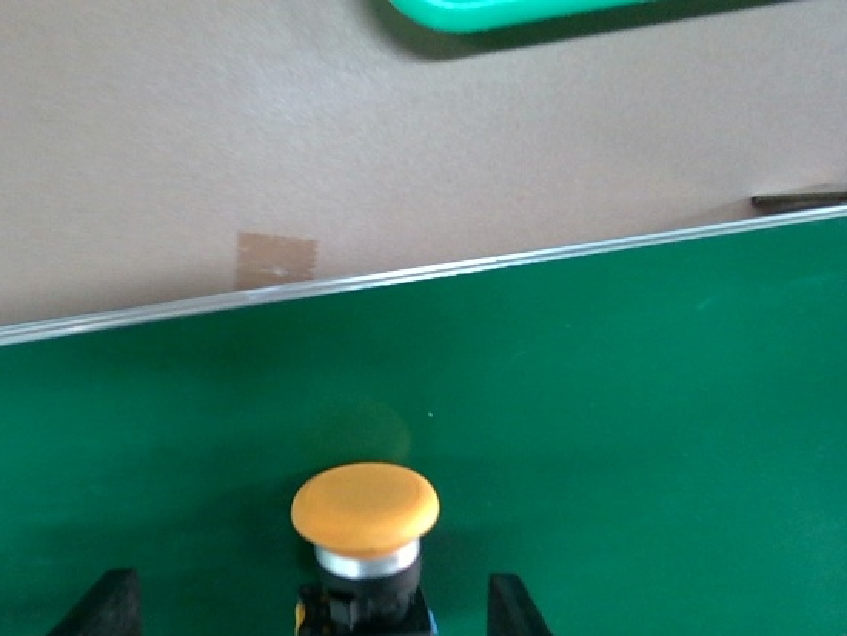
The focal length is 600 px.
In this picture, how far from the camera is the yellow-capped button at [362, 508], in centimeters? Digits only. 15.7
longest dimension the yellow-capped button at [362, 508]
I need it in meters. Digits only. 0.039
